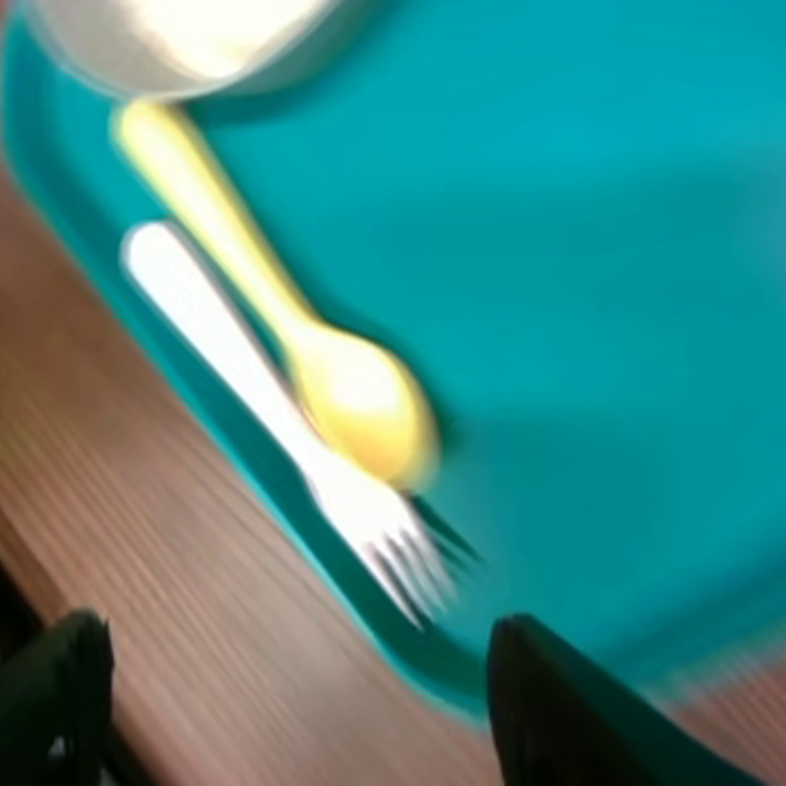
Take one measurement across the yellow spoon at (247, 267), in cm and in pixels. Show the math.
Real size ≈ 16.1 cm
Endpoints: (117, 117), (425, 473)
Size in the image = √((425 - 117)² + (473 - 117)²) = 471 px
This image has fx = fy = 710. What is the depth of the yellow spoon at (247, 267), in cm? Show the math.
Distance from the camera = focal length × real size / size in the image = 710 × 16.1 / 471 = 24.3 cm
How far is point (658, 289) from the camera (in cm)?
18.8
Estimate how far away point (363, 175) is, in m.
0.220
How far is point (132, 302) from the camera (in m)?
0.253
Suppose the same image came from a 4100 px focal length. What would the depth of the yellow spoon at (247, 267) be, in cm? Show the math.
Distance from the camera = focal length × real size / size in the image = 4100 × 16.1 / 471 = 140.1 cm
